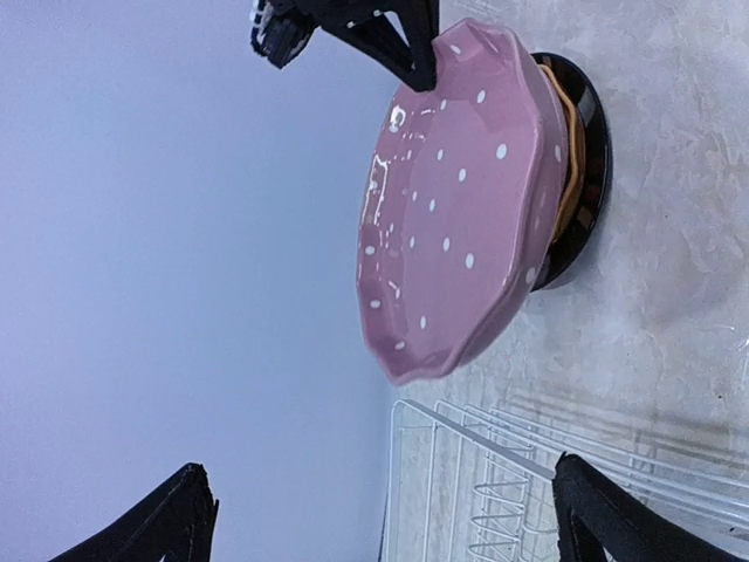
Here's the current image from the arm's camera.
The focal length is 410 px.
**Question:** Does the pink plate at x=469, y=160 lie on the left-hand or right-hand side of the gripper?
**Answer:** right

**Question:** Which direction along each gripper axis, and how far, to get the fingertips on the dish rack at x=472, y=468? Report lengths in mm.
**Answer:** right by 110, down by 295, forward by 231

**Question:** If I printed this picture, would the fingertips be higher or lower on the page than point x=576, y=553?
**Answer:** higher

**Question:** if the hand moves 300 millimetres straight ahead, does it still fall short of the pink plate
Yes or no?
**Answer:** no

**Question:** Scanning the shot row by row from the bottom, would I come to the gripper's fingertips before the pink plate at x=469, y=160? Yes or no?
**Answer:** yes

